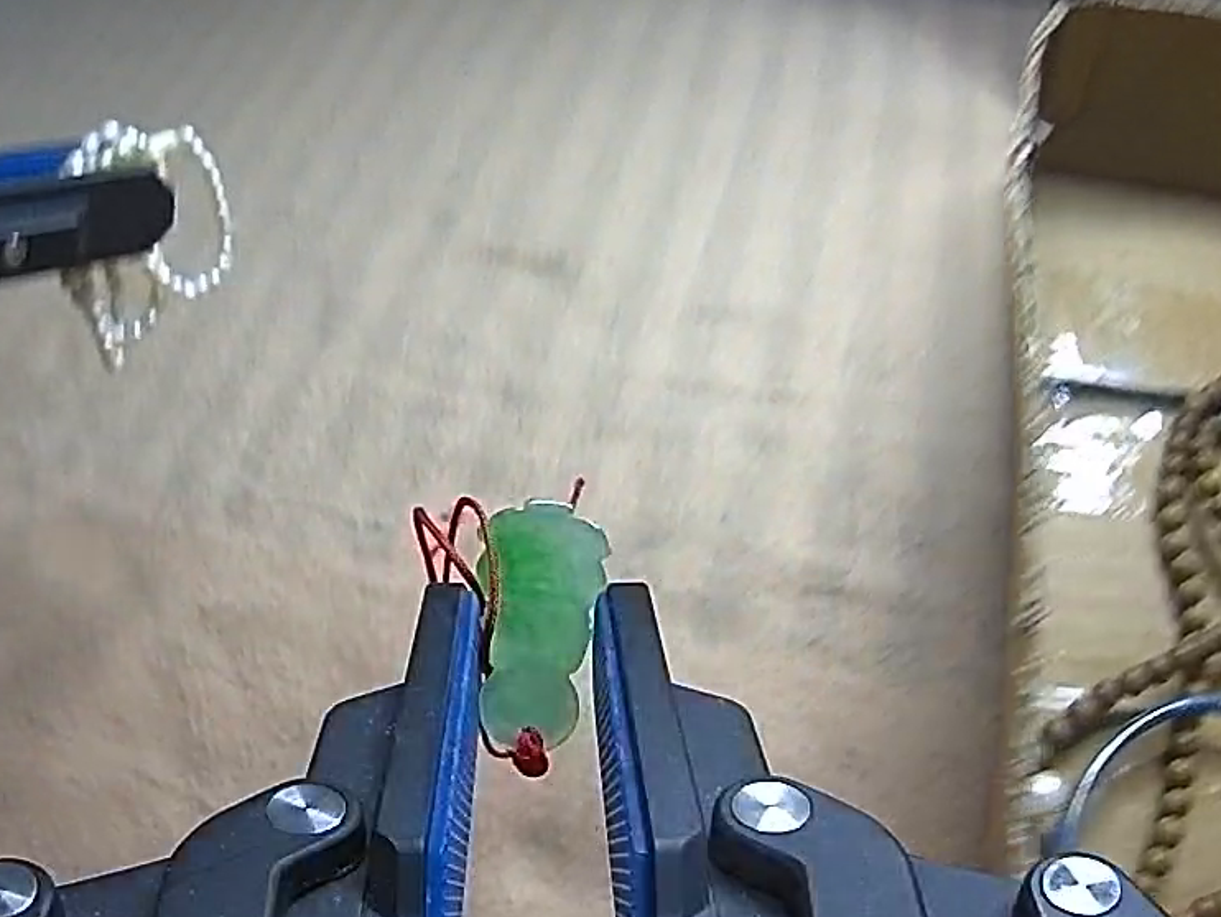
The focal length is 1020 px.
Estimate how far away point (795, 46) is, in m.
0.34
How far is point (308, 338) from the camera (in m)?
0.29
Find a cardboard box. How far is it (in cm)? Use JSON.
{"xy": [1192, 160], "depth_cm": 25.1}
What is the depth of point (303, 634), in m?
0.23
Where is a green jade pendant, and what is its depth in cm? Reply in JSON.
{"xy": [542, 553], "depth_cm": 12.5}
